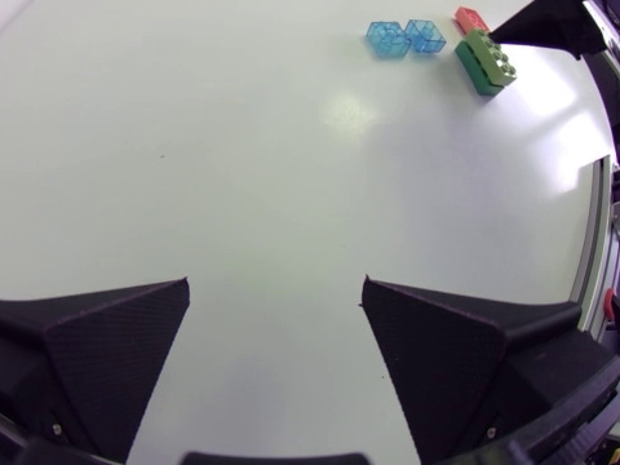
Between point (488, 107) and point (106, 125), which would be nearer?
point (106, 125)

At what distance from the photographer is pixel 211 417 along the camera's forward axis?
17.5 centimetres

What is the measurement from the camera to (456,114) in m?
0.241

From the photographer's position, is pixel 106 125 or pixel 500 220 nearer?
pixel 106 125

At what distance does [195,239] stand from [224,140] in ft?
0.251

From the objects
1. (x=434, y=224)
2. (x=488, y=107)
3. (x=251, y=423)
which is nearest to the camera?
(x=251, y=423)

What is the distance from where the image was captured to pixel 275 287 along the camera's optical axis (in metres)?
0.195

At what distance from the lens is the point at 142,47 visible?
204 mm

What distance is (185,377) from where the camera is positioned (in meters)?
0.176

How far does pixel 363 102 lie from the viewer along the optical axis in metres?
0.225

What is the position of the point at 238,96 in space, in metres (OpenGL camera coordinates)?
(-0.055, 0.108, -0.210)

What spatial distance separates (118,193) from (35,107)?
0.163m

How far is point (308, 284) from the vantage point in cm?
19.9

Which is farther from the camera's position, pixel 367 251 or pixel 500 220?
pixel 500 220

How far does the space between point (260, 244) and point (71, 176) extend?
0.557ft

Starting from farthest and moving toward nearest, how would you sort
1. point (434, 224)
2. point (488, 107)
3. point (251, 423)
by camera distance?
1. point (488, 107)
2. point (434, 224)
3. point (251, 423)

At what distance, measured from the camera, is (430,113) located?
0.772ft

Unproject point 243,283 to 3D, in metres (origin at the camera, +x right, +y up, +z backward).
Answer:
(-0.044, -0.035, -0.192)

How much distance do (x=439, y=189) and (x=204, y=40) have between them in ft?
0.803

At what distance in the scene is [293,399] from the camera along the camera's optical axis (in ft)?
0.610

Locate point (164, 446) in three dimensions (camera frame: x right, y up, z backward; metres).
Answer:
(-0.105, -0.172, -0.164)

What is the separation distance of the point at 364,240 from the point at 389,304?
0.379 ft

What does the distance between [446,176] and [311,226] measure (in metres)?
0.125
